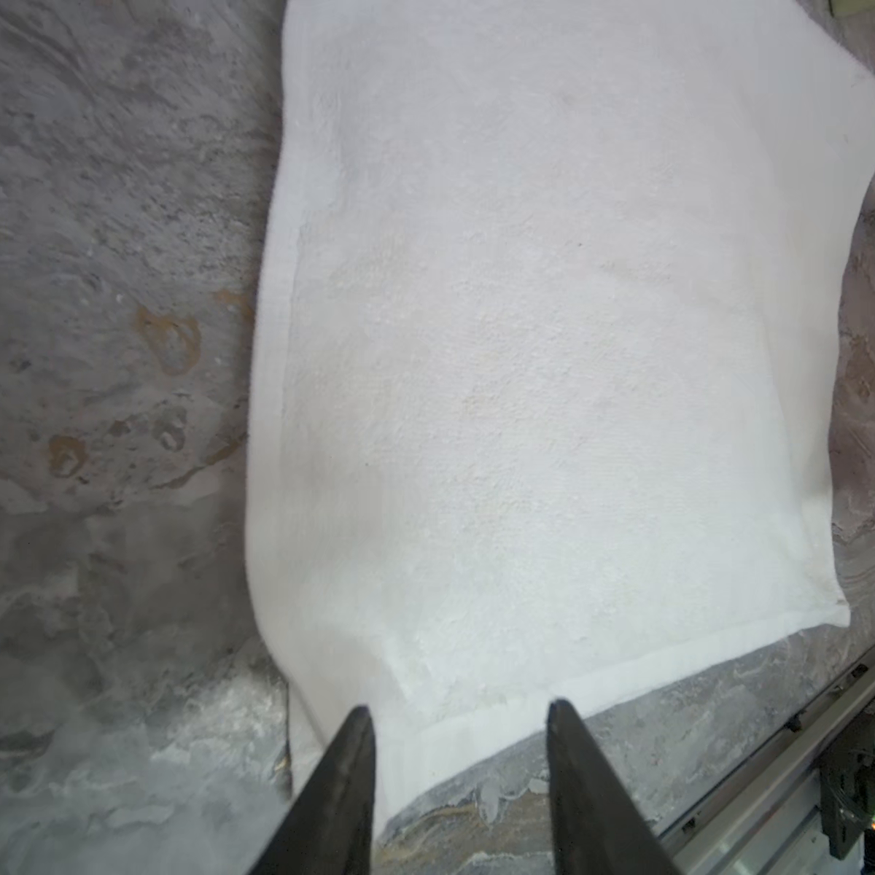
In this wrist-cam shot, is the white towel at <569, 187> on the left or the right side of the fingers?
Pretty sure it's right.

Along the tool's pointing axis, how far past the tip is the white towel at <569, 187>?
15.2 cm or so.

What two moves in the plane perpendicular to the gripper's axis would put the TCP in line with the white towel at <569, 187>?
It's 4.5 cm to the right and 8.8 cm up in the gripper's frame.

